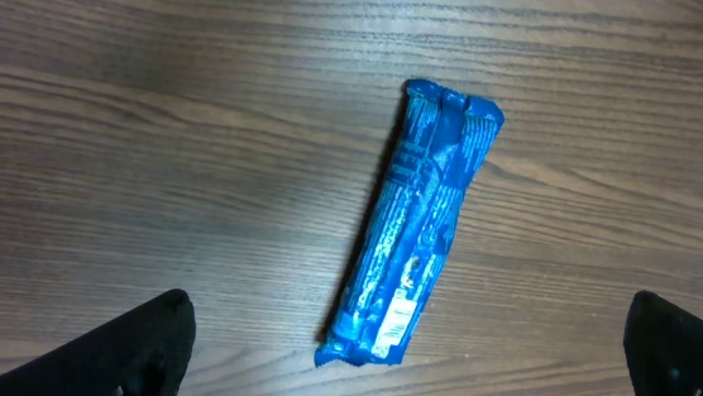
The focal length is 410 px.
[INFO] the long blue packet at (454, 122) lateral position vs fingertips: right: 2.9 centimeters
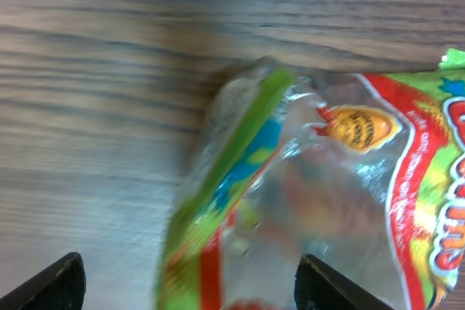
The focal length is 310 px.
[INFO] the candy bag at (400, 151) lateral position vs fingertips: right: 7.8 centimeters
